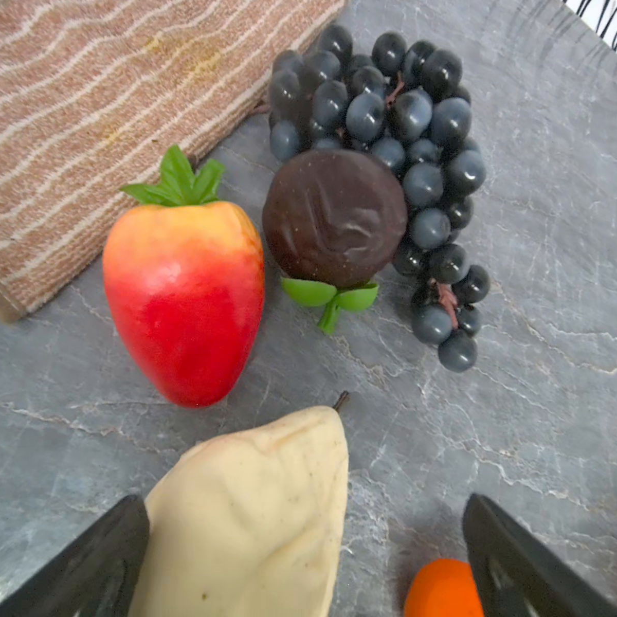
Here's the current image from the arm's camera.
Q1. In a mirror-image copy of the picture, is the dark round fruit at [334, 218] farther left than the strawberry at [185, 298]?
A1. yes

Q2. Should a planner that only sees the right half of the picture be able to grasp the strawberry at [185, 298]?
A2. no

